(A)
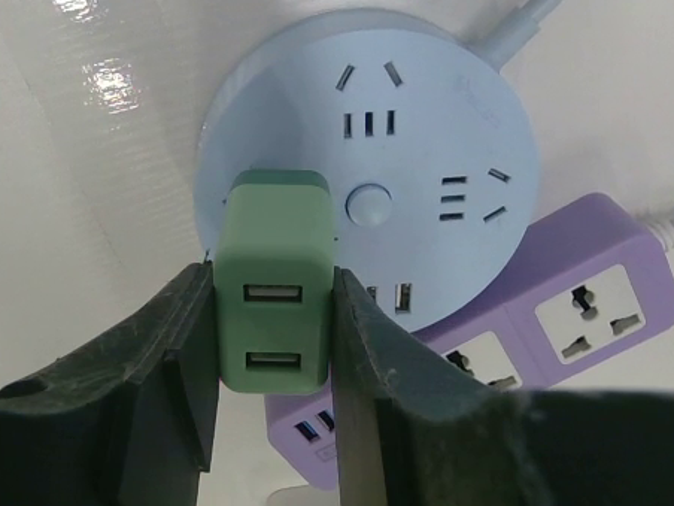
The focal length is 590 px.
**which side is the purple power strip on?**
Right

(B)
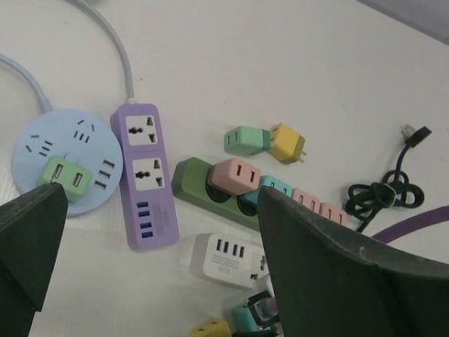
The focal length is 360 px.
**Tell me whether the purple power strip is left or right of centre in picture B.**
Left

